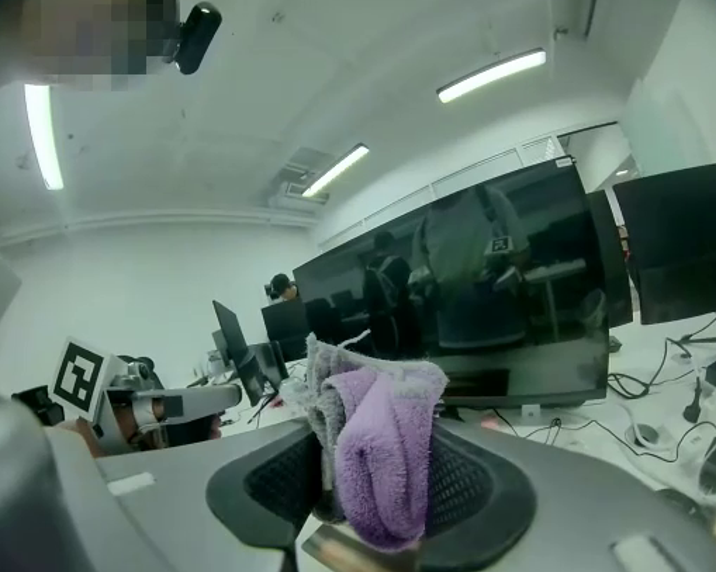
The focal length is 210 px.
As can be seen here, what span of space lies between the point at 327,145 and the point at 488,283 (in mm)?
3719

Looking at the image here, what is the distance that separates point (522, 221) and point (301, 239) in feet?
14.134

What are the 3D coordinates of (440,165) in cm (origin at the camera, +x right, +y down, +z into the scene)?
(113.4, -172.4, 268.7)

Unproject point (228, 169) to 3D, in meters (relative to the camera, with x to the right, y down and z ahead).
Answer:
(-1.954, -1.795, 2.809)

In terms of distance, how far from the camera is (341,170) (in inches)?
111.01

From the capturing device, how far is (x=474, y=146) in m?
2.352

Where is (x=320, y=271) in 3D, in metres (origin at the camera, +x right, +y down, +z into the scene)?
(-0.090, -0.034, 0.504)

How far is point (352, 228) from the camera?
3816 mm

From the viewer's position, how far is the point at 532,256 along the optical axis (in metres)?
0.251

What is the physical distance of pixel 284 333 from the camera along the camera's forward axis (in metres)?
1.206

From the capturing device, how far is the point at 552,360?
0.238m

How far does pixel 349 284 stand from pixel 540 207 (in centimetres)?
36.8

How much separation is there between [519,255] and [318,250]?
4.342 m

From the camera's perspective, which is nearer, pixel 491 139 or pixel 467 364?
pixel 467 364

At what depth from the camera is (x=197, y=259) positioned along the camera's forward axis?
283.9 centimetres

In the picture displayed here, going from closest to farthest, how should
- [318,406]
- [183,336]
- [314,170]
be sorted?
[318,406] → [183,336] → [314,170]

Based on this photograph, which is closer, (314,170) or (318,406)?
(318,406)

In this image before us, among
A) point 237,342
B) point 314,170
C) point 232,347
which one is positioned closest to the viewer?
point 232,347

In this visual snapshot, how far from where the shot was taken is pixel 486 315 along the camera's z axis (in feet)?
0.980

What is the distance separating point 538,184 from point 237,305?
3.594 m

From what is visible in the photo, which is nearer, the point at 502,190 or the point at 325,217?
the point at 502,190

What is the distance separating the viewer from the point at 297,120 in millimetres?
2499

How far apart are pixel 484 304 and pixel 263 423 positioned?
80.3 centimetres
